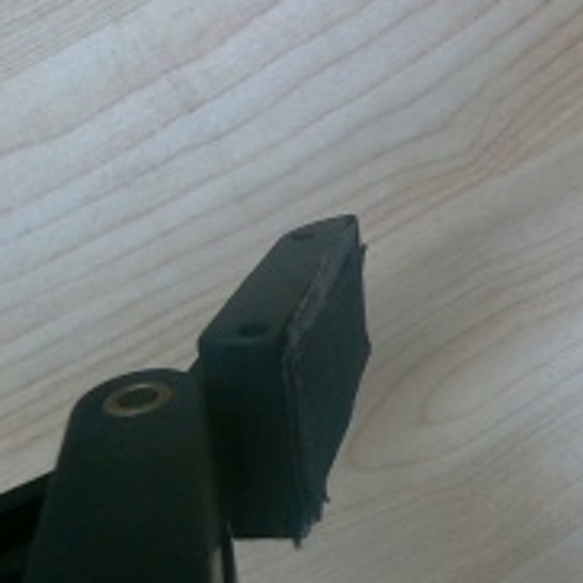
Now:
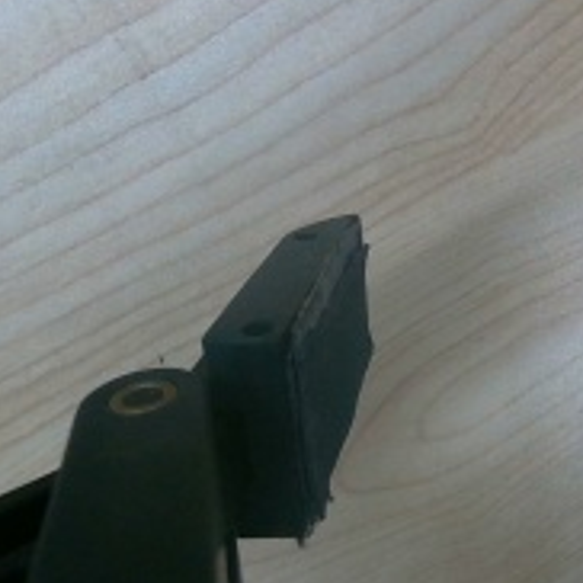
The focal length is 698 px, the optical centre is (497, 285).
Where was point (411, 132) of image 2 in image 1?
[417, 157]
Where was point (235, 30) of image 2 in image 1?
[269, 71]
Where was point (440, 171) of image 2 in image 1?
[441, 189]
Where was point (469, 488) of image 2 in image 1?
[465, 467]
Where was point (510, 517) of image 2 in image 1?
[502, 494]
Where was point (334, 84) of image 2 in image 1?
[352, 116]
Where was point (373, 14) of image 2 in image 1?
[385, 58]
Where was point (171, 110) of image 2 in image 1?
[213, 138]
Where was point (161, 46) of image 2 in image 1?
[207, 85]
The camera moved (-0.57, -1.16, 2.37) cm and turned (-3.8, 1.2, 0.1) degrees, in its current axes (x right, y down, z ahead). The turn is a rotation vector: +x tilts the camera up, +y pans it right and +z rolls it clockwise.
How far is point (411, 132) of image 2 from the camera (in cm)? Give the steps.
Same point in image 1: (417, 157)
Lens distortion: small
With the camera's turn undone = (417, 157) rotated by (3.8, -1.2, -0.1) degrees = (401, 108)
Shift in y = 108 - 132 = -24 px
Pixels from centre = 108 - 285 = -177 px
Depth = (focal length · move down - pixels from centre · move ahead) / shift = (698 · (-1.16) - (-177) · 2.37) / (-24) = (-809.68 - (-419.49)) / (-24) = -390.19 / (-24) = 16.3 cm
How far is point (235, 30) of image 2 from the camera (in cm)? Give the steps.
Same point in image 1: (269, 71)
Lens distortion: small
With the camera's turn undone = (269, 71) rotated by (3.8, -1.2, -0.1) degrees = (247, 18)
Shift in x = 247 - 235 = 12 px
Pixels from centre = 247 - 497 = -250 px
Depth = (focal length · move right - pixels from centre · move ahead) / shift = (698 · (-0.57) - (-250) · 2.37) / 12 = (-397.86 - (-592.5)) / 12 = 194.64 / 12 = 16.2 cm
